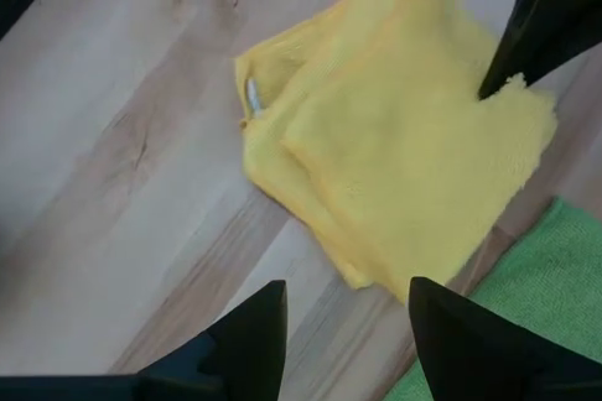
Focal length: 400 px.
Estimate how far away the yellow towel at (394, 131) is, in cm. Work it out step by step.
Physical size ~ 17.3 cm
Edges: (295, 29), (488, 229)
Size in the image = sqrt((488 - 295)**2 + (229 - 29)**2) = 278 px
Distance = focal length * physical size / size in the image = 400 * 17.3 / 278 = 24.9 cm
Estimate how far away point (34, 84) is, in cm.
26.0
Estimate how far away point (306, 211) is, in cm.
24.0
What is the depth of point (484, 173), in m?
0.217
